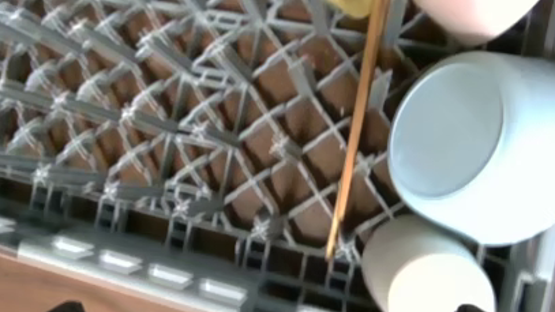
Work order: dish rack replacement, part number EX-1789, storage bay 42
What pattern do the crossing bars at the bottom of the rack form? A diamond-shaped lattice
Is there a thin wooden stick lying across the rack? Yes, a thin wooden stick lies across the rack.
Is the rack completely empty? No, there are several items in the rack.
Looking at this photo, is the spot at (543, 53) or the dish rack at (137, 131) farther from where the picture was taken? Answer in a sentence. That's the dish rack at (137, 131).
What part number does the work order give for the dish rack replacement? EX-1789
